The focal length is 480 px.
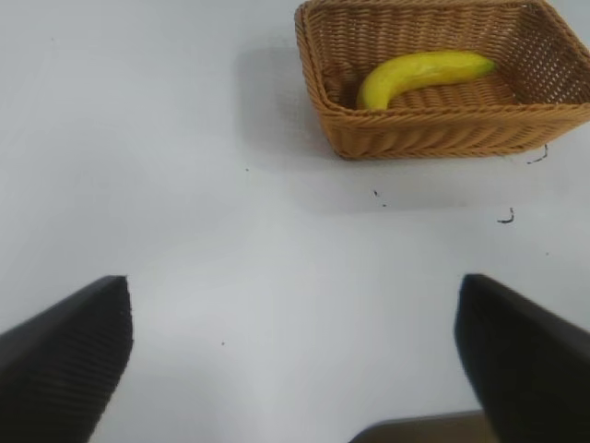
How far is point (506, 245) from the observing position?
368 mm

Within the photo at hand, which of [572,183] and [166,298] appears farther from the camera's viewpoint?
[572,183]

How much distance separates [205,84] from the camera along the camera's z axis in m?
0.454

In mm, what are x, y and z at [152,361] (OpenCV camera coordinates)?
(-92, 95, 299)

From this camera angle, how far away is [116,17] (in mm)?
500

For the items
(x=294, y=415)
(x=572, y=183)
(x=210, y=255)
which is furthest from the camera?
(x=572, y=183)

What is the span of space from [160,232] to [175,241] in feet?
0.046

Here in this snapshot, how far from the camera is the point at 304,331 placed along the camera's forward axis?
1.038 ft

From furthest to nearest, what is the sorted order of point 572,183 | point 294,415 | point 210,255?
point 572,183 > point 210,255 > point 294,415

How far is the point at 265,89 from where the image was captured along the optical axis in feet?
1.498

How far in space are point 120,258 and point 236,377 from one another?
120mm

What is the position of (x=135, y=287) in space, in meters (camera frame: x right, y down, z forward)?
(-0.114, 0.054, 0.328)

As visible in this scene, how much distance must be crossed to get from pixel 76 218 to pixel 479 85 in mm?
380

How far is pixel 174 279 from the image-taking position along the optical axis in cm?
33.3

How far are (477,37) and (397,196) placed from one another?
19.8 cm

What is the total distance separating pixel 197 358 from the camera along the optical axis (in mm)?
302

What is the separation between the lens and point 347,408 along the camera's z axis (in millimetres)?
290

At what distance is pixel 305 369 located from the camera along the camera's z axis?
0.990ft

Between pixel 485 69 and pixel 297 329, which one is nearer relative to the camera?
pixel 297 329

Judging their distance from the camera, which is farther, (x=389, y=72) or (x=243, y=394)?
(x=389, y=72)

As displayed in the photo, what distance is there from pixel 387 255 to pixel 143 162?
0.210 metres

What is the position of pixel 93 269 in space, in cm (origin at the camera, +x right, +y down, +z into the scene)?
(-14.4, 4.2, 33.3)

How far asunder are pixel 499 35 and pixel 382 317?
0.311 m
